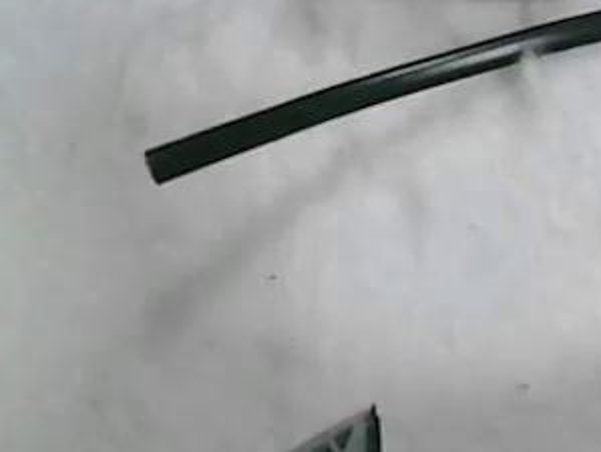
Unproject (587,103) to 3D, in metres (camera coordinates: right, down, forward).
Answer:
(0.048, -0.021, 0.148)

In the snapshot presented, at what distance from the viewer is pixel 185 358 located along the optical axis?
0.566 ft

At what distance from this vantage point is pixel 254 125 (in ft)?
0.480

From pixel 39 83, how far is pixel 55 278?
0.040 meters

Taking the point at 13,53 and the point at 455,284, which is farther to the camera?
the point at 13,53

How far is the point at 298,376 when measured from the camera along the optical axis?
0.163 meters

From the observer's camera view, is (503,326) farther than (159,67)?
No

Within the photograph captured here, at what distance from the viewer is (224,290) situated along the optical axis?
0.171 m

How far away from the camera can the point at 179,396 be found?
0.564ft

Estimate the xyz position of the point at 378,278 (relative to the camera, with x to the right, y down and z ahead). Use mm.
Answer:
(14, 9, 159)

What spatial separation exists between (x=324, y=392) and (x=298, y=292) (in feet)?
0.061

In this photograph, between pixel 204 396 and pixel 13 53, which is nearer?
pixel 204 396

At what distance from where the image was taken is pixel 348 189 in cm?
16.3

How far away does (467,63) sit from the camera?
15.0 centimetres

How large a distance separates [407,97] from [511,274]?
3.7cm

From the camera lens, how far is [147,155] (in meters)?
0.140

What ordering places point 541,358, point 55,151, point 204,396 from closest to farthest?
point 541,358, point 204,396, point 55,151

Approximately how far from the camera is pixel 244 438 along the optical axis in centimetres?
16.5

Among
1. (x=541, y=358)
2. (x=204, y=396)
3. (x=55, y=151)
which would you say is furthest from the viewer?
(x=55, y=151)

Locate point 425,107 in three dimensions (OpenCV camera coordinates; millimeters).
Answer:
(22, -21, 159)

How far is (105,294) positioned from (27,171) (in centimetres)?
3.1

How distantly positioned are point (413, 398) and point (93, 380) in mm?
64

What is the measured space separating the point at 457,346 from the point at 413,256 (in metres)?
0.018
